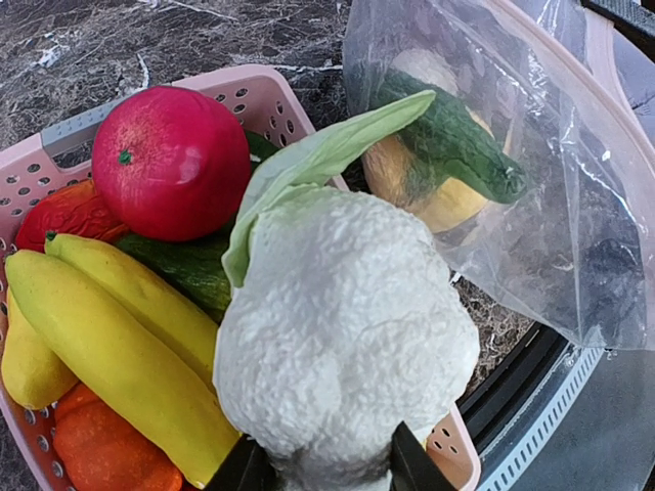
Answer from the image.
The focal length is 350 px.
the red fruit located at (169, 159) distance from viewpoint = 5.1 in.
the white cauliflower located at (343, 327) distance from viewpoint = 2.8 in.
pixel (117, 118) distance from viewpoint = 5.1 in.
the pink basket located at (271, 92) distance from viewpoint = 7.8 in.
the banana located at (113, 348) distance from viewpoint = 4.4 in.
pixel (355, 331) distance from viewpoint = 2.8 in.
